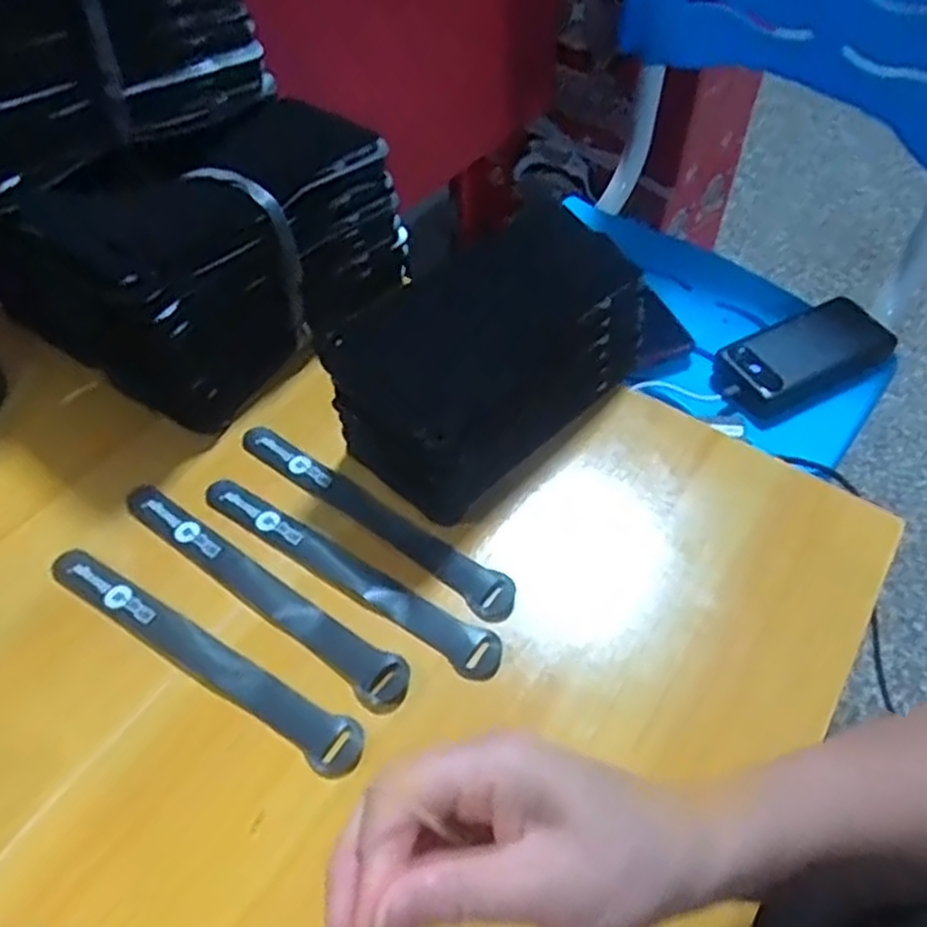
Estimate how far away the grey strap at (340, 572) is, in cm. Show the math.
Opposite edges: (205, 493), (499, 666)
Real size ~ 18.8 cm
Apparent size = sqrt((499 - 205)**2 + (666 - 493)**2) = 341 px
Focal length ~ 790 px
Depth = focal length * real size / apparent size = 790 * 18.8 / 341 = 43.6 cm
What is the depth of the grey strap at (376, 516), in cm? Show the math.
Opposite edges: (246, 433), (511, 609)
Real size ~ 18.5 cm
Apparent size = sqrt((511 - 246)**2 + (609 - 433)**2) = 318 px
Depth = focal length * real size / apparent size = 790 * 18.5 / 318 = 46.0 cm
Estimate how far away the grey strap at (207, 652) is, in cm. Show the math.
Opposite edges: (55, 559), (359, 763)
Real size ~ 18.6 cm
Apparent size = sqrt((359 - 55)**2 + (763 - 559)**2) = 366 px
Depth = focal length * real size / apparent size = 790 * 18.6 / 366 = 40.1 cm
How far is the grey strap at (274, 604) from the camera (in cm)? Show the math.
Opposite edges: (141, 487), (403, 700)
Real size ~ 18.2 cm
Apparent size = sqrt((403 - 141)**2 + (700 - 487)**2) = 338 px
Depth = focal length * real size / apparent size = 790 * 18.2 / 338 = 42.5 cm
